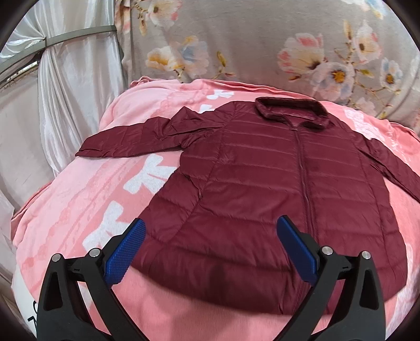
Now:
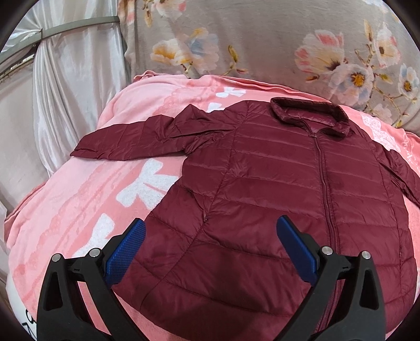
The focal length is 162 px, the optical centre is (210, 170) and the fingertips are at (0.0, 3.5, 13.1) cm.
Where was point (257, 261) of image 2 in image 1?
[243, 225]
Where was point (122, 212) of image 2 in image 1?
[129, 198]
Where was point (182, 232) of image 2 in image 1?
[182, 206]
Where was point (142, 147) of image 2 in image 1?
[144, 145]
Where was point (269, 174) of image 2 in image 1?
[252, 161]
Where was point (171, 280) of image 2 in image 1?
[175, 244]
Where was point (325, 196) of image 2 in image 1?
[302, 177]
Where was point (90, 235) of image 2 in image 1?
[101, 220]
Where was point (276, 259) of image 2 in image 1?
[259, 223]
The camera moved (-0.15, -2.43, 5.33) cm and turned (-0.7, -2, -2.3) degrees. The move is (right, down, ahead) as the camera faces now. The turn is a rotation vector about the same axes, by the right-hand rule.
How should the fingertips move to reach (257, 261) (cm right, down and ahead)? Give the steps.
Same point in image 1: (243, 225)
Lens distortion: too large to triangulate
Estimated depth ≈ 14.3 cm
Right of the camera ≈ 5.0 cm
Down from the camera ≈ 9.4 cm
From the fingertips = (right, down, depth) - fingertips = (5.0, 9.4, 14.3) - (0.0, 3.5, 13.1) = (5.0, 5.9, 1.2) cm
Would closing now pinch that exact spot? no
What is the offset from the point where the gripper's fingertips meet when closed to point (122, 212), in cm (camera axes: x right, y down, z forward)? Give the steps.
Same point in image 1: (129, 198)
Lens distortion: too large to triangulate
Estimated depth ≈ 22.2 cm
Right of the camera ≈ -13.9 cm
Down from the camera ≈ 6.7 cm
From the fingertips = (right, down, depth) - fingertips = (-13.9, 6.7, 22.2) - (0.0, 3.5, 13.1) = (-13.9, 3.2, 9.1) cm
Would closing now pinch that exact spot? no
